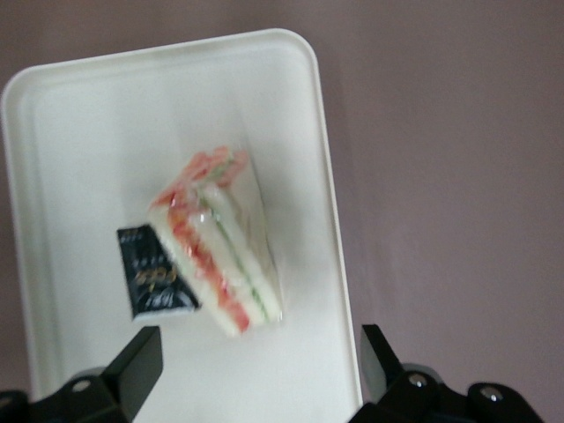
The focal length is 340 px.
Of the small black packet and the tray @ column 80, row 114, the one with less distance to the fingertips is the small black packet.
